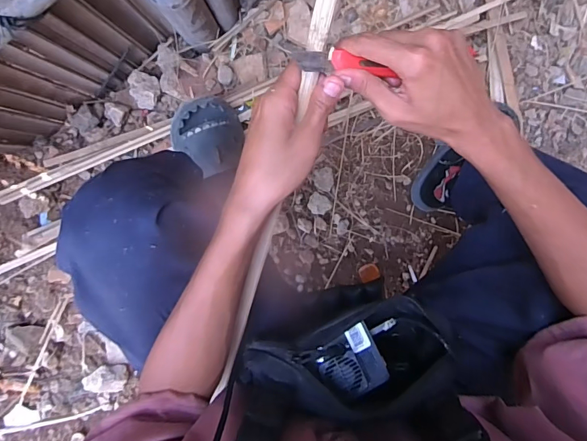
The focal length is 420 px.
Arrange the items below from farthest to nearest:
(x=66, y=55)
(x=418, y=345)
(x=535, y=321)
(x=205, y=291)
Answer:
(x=66, y=55) → (x=418, y=345) → (x=535, y=321) → (x=205, y=291)

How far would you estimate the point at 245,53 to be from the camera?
0.833 m

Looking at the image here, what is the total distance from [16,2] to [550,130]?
102.2 cm

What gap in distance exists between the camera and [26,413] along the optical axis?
3.113 ft

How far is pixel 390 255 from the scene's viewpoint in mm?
953

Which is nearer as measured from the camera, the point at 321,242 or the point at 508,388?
the point at 508,388

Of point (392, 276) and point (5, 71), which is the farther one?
point (392, 276)

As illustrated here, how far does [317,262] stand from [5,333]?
629 millimetres

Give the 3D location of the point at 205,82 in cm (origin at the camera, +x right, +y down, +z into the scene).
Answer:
(-17.7, -28.4, 83.3)

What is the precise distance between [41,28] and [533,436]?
29.97 inches

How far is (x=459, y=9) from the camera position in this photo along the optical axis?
84.4 centimetres

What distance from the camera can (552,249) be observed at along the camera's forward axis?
0.380 metres

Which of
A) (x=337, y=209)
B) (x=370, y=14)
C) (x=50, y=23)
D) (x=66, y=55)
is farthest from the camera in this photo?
(x=337, y=209)

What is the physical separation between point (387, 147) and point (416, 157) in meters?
0.073

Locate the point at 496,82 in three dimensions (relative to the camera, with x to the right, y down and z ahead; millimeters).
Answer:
(462, -312, 881)

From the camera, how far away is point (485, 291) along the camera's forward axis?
1.690ft

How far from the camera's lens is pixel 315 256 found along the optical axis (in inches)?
36.85

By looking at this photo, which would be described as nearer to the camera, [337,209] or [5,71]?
[5,71]

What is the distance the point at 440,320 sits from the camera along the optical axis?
447 millimetres

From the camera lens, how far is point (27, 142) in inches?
31.35

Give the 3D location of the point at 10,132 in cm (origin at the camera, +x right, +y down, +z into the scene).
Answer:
(-48.6, -15.6, 73.9)

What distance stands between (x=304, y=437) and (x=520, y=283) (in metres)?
0.292

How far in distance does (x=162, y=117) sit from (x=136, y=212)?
52.0 centimetres
